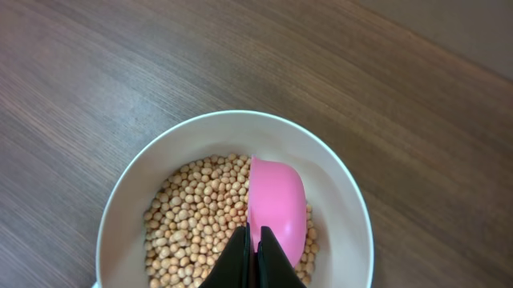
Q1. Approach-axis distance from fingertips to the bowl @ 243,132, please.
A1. 11.6 cm

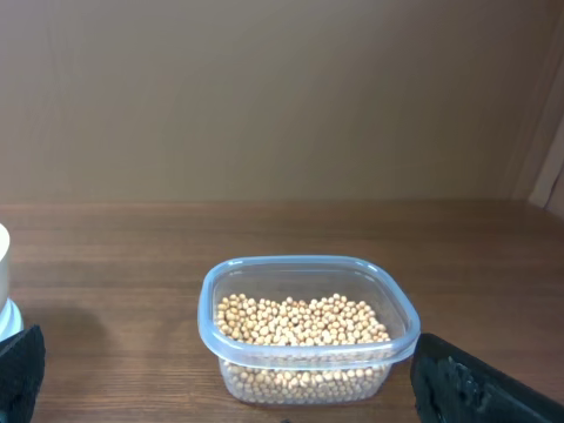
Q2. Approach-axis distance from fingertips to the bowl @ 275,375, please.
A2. 12.1 cm

